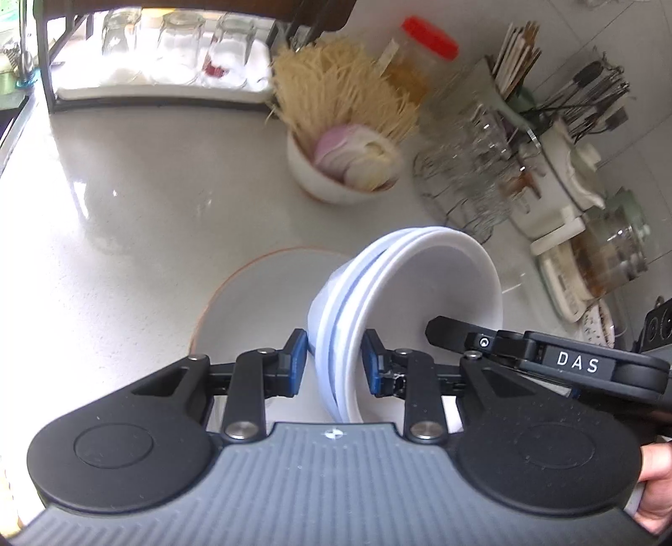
How do the spot at pixel (576, 303) and the red-lidded jar at pixel (420, 55) compare, which is closer to the camera?

Looking at the spot at pixel (576, 303) and the red-lidded jar at pixel (420, 55), what sits nearer the lens is the red-lidded jar at pixel (420, 55).

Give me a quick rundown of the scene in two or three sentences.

A gripper with blue-tipped fingers is holding white bowls tilted over a plate on a pale, glossy countertop. Behind them are a small bowl of food, a jar and some upturned-looking glasses on a rack. Utensils, a wire rack and more containers crowd the tiled wall on the right.

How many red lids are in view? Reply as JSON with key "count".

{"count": 1}

Let me know the depth of the spot at pixel (130, 170).

The range from the camera to the spot at pixel (130, 170) is 9.4 inches.

Who's closer to the camera, the spot at pixel (313, 144) or the spot at pixel (254, 109)?

The spot at pixel (313, 144) and the spot at pixel (254, 109) differ in depth, and the closer of them is the spot at pixel (313, 144).

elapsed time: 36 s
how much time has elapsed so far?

36 s have elapsed so far.

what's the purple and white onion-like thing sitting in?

A small white bowl

